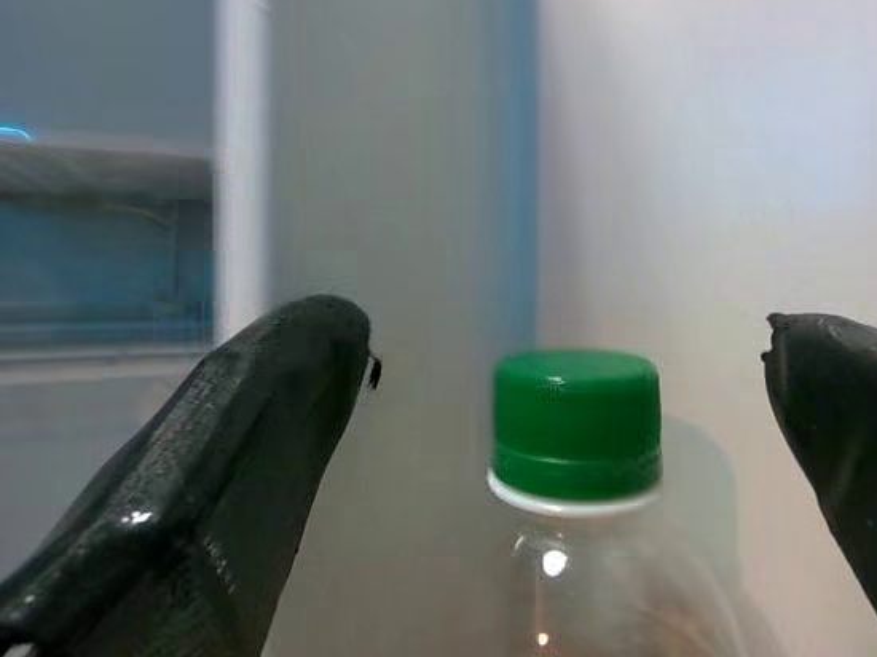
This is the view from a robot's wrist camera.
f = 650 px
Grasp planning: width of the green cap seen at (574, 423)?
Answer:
About 2.4 cm
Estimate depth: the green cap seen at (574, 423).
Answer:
About 8.9 cm
